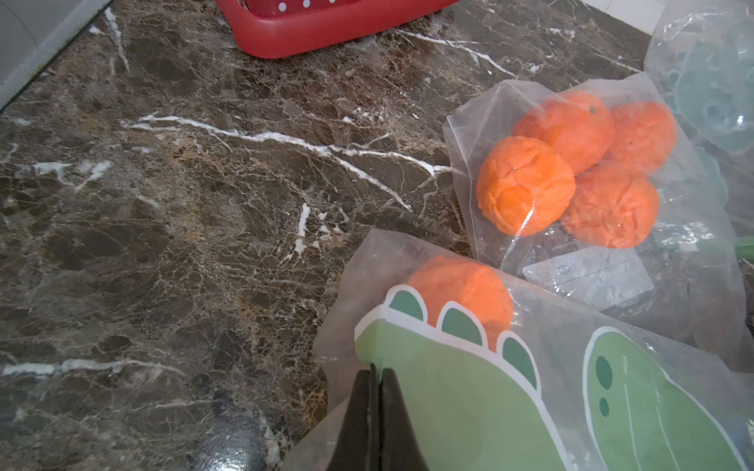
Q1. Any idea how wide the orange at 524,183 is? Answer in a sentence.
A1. The true width of the orange at 524,183 is 67 millimeters.

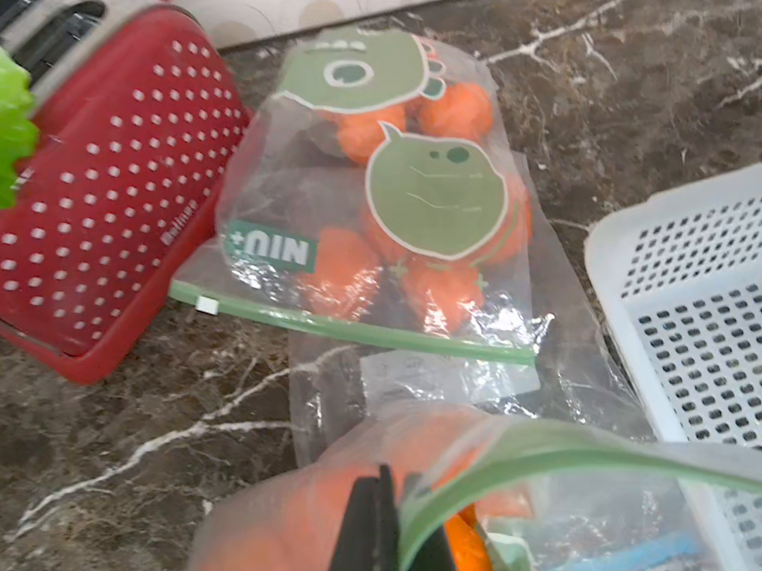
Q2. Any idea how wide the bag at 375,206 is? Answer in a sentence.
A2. The true width of the bag at 375,206 is 233 millimeters.

